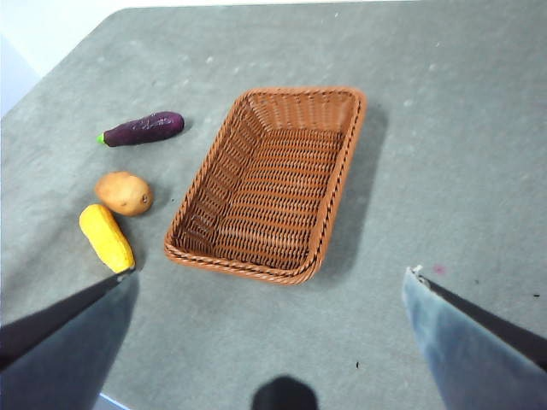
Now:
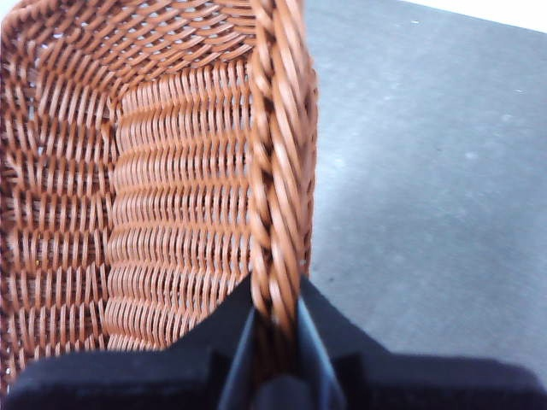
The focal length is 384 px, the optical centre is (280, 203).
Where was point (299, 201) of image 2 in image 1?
moved
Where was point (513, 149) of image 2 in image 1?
[444, 89]
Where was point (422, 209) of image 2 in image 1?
[375, 156]
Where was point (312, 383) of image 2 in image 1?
on the gripper
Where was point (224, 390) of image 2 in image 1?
on the gripper
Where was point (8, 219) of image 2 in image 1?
out of view
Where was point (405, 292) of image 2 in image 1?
[374, 227]
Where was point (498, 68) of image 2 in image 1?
[417, 32]
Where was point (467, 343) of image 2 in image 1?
[440, 255]
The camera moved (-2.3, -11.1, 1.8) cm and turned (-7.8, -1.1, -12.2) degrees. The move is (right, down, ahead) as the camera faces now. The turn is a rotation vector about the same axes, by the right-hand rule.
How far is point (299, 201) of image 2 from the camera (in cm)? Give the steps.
In image 1: it moved, so can't triangulate
Depth by eye ≈ 10.6 cm
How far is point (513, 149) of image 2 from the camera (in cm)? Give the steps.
In image 1: (444, 89)
Lens distortion: small
Without the rotation = (444, 89) rotated by (7.8, 1.1, 12.2) degrees = (488, 70)
Shift in y = 70 − 149 = -79 px
Pixels from centre = 70 − 203 = -133 px
Depth = (focal length × move down − pixels from centre × move ahead) / shift = (384 × (-11.1) − (-133) × 1.8) / (-79) = (-4262.4 − (-239.4)) / (-79) = -4023 / (-79) = 50.9 cm
